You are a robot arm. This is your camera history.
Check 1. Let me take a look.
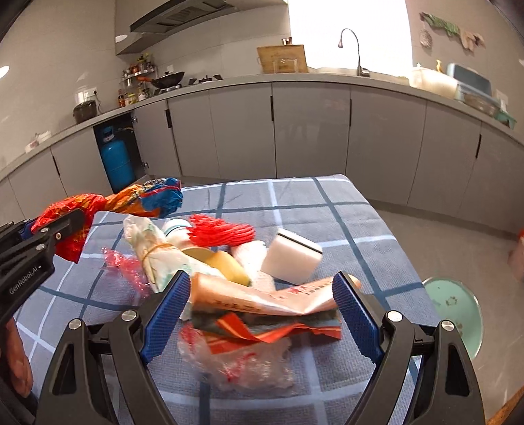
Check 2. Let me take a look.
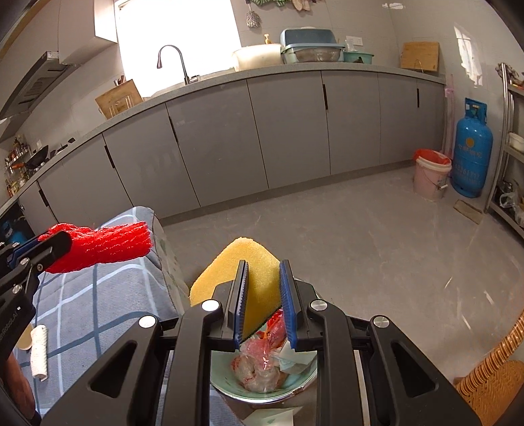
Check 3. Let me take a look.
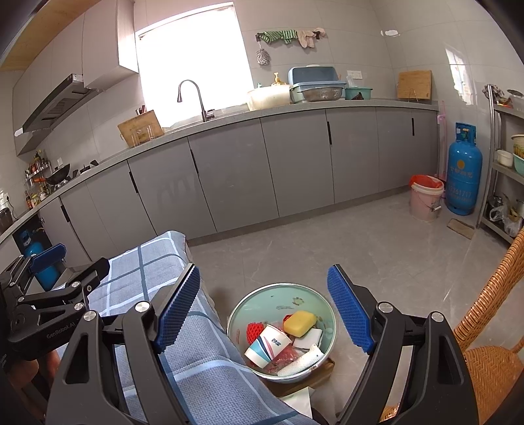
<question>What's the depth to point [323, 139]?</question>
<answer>115.0 centimetres</answer>
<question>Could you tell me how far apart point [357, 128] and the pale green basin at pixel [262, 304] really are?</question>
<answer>121.6 centimetres</answer>
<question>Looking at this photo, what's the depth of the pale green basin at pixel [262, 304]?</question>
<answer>44.5 centimetres</answer>
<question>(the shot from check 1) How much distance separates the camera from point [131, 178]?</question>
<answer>170.5 centimetres</answer>
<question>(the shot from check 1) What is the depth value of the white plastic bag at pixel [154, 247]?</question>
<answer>19.5 centimetres</answer>
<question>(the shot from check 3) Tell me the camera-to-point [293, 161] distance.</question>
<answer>118.8 centimetres</answer>
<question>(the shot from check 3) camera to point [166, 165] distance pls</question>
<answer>108.6 centimetres</answer>
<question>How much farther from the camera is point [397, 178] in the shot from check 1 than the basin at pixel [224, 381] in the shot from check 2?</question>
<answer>76.7 centimetres</answer>
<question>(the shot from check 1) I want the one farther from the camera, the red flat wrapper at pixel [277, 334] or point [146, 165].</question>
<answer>point [146, 165]</answer>
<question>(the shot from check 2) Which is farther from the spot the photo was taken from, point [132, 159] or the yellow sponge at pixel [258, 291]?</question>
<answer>point [132, 159]</answer>
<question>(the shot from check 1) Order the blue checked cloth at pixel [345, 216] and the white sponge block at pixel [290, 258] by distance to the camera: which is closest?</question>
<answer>the white sponge block</answer>
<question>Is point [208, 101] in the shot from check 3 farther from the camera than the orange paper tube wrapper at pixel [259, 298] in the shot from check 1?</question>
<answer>yep</answer>
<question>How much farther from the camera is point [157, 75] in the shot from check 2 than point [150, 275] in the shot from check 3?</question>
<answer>77.3 centimetres</answer>
